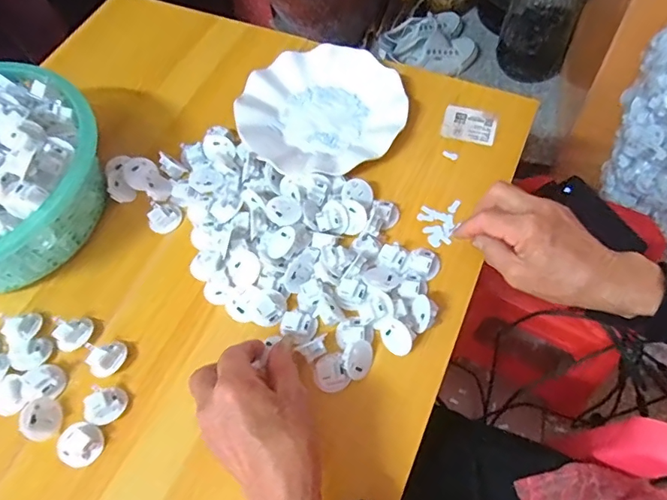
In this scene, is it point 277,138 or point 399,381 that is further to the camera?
point 277,138

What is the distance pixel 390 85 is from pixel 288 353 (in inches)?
13.15

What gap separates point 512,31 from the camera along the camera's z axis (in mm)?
1107

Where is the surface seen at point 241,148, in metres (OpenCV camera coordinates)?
(-0.095, -0.106, 0.522)

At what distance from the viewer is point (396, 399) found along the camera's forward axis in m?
0.400

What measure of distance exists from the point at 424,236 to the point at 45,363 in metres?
0.358

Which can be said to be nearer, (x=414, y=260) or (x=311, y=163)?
(x=414, y=260)

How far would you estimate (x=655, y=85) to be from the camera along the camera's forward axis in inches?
24.86

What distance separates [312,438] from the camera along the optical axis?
0.312 m

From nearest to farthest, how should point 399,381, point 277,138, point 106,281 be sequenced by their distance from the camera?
1. point 399,381
2. point 106,281
3. point 277,138

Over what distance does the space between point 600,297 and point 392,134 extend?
0.859 feet

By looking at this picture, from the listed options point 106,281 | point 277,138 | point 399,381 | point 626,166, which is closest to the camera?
point 399,381

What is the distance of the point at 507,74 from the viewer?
46.85 inches

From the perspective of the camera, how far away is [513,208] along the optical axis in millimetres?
391

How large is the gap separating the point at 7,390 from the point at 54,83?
0.284 metres

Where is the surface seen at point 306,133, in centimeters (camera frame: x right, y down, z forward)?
(-2.8, -12.9, 54.5)

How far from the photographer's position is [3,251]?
1.381 ft

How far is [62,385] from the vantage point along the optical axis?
16.85 inches

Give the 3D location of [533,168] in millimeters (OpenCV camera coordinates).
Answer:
(449, -182, 1054)

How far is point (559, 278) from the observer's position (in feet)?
1.176

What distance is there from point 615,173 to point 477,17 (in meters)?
0.713

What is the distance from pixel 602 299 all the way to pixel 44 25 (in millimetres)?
1227

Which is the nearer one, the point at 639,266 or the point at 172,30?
the point at 639,266
